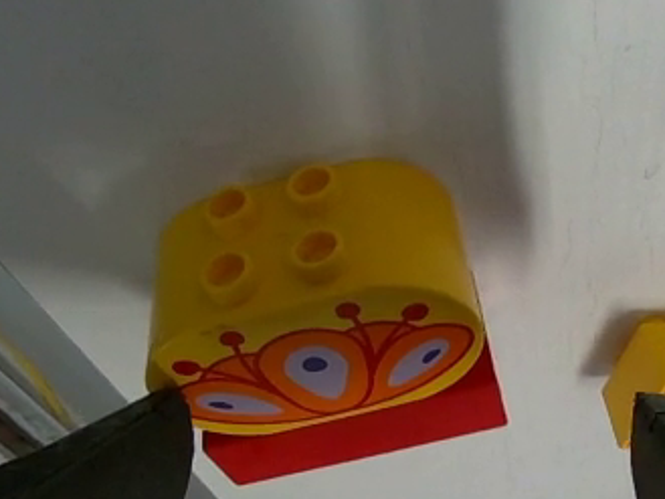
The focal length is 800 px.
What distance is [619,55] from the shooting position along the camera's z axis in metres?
0.138

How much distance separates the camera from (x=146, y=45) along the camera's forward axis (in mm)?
134

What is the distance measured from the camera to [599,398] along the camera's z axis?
22.6 centimetres

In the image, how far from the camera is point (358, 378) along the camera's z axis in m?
0.150

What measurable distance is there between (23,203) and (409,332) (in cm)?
7.6

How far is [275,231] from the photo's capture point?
5.62 inches

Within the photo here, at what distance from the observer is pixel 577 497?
10.96 inches

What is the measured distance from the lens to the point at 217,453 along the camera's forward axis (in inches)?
6.60

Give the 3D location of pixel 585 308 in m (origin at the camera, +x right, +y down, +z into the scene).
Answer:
(0.063, 0.015, 0.192)

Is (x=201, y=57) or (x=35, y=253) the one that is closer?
(x=201, y=57)

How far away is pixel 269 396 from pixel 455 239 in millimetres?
46

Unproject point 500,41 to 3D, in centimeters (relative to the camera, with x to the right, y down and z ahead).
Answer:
(2.9, -3.5, 13.5)

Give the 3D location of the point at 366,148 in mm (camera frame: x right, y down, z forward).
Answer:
(7, -19, 151)

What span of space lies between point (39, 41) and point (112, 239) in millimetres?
45

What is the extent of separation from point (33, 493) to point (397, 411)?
82 mm

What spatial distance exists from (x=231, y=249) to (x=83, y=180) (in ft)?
0.106

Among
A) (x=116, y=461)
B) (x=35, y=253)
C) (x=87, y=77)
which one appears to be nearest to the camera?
(x=116, y=461)

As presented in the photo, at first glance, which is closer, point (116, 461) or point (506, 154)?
point (116, 461)

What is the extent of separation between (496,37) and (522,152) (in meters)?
0.027

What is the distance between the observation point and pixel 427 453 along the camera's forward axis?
243mm

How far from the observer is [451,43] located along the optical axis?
0.135 m

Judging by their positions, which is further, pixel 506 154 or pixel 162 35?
pixel 506 154

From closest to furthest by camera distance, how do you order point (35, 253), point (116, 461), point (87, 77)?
point (116, 461) → point (87, 77) → point (35, 253)
